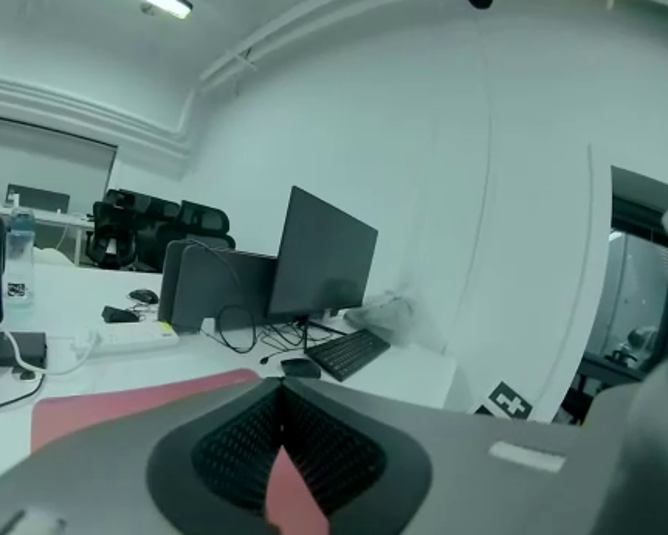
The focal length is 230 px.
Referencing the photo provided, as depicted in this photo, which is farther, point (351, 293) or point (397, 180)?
point (397, 180)

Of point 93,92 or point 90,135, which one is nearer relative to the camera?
point 93,92

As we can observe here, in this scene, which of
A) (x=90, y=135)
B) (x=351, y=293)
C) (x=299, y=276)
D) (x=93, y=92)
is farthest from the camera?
(x=90, y=135)

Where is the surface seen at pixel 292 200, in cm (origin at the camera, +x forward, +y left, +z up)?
(57.4, 10.3, 17.1)

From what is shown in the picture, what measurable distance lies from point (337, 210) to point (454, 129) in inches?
37.73

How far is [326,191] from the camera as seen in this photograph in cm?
157.0

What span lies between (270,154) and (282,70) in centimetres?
105.3

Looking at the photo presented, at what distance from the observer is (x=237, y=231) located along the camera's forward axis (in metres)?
2.031

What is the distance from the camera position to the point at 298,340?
75.6cm

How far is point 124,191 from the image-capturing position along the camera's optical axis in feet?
5.522

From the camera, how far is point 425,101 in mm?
1239

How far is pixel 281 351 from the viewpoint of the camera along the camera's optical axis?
65.3cm

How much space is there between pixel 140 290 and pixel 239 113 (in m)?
2.537

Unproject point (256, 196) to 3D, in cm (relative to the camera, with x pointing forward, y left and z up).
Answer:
(193.9, 67.3, 64.4)

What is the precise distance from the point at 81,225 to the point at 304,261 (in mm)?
2663

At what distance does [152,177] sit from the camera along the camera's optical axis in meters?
2.471

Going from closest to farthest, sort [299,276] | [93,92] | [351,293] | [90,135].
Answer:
[299,276] < [351,293] < [93,92] < [90,135]

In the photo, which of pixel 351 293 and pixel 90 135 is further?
pixel 90 135

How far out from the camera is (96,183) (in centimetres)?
195.6

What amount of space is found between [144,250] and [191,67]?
2.919m

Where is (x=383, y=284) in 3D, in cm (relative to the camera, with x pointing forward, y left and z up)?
(130.9, -27.4, -9.3)

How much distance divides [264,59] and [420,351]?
10.904ft

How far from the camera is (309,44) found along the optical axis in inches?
71.20
